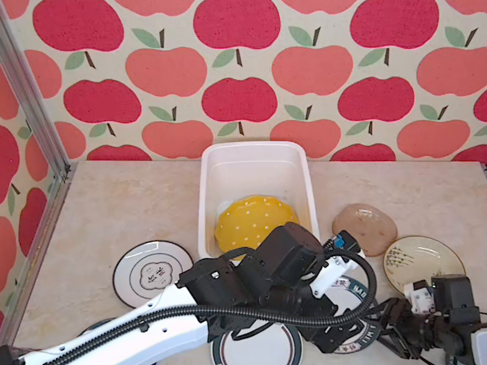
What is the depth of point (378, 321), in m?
0.838
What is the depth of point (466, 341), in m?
0.683
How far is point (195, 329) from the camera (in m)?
0.475
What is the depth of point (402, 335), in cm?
82.1
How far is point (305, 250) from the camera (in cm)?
52.6
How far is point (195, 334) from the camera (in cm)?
47.5
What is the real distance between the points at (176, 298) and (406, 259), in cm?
69.9
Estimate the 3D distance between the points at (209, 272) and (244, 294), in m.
0.047
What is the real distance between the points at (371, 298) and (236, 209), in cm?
63.6
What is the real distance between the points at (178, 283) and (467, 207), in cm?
90.6
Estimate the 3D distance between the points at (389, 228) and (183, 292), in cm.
71.8
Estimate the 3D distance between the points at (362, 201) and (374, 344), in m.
0.384
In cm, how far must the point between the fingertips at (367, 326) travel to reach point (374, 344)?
3.6
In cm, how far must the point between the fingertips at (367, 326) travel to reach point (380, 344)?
4.2
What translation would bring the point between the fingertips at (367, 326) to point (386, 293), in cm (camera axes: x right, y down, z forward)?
5.6, -5.5, 6.4
